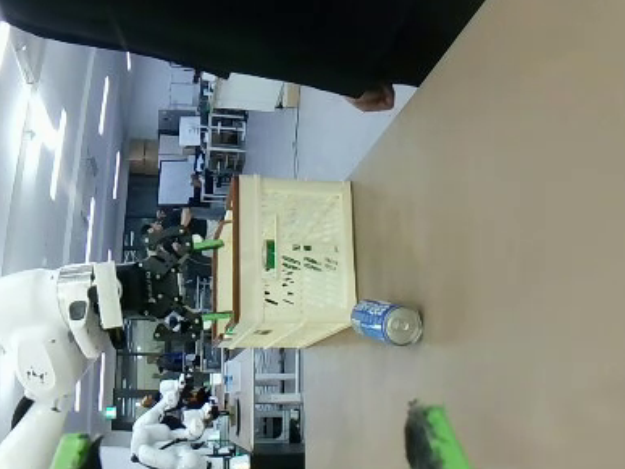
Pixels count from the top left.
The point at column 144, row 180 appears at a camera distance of 468.6 centimeters.
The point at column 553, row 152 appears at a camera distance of 43.9 centimeters.
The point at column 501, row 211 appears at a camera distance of 51.4 centimeters.
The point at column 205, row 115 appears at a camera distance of 475.0 centimeters.
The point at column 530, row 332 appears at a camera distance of 45.4 centimeters.
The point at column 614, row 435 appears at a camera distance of 33.9 centimeters.
